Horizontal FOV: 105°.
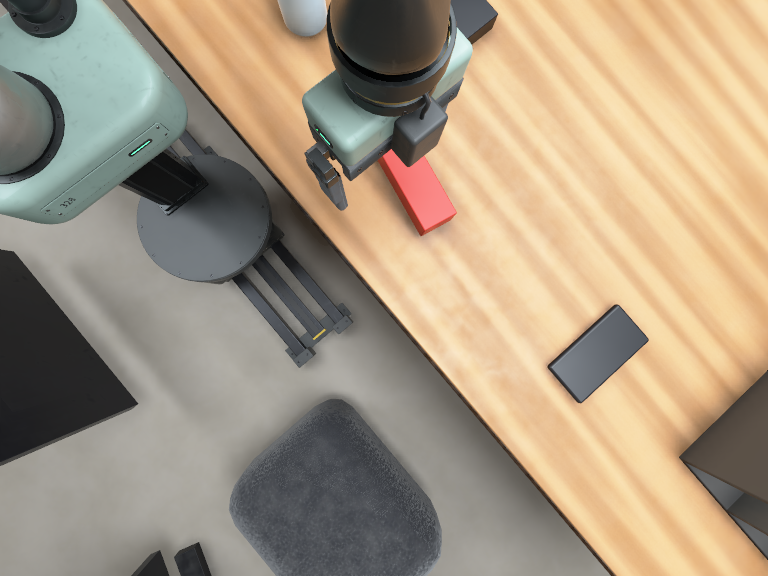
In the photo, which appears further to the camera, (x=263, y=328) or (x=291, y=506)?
(x=263, y=328)

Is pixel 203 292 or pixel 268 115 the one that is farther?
pixel 203 292

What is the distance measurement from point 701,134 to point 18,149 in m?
1.010

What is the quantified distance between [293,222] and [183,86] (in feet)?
2.378

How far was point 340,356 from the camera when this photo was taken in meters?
1.175

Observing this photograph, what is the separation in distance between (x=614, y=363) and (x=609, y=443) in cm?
12.3

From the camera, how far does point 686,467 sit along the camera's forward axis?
0.454m

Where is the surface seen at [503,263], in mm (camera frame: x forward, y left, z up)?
(463, -187, 38)

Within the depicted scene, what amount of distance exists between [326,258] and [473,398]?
34.63 inches

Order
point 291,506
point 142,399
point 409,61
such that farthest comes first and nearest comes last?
point 142,399
point 291,506
point 409,61

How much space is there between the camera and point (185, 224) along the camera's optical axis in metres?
0.946

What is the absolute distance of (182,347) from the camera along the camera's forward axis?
1.157 meters

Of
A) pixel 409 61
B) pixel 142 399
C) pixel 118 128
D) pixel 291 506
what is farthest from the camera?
pixel 142 399

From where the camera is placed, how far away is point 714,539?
449 millimetres

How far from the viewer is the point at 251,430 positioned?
1148mm

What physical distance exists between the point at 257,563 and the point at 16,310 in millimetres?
1178

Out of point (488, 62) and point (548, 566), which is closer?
point (488, 62)

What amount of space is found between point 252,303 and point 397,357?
60.2 centimetres

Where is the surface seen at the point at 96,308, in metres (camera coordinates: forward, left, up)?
(1.154, 1.121, -0.080)

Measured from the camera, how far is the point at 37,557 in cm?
109.7

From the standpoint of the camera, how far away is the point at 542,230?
468mm

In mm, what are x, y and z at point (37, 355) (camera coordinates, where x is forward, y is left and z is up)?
(841, 985, -192)

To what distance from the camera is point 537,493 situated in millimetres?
1170
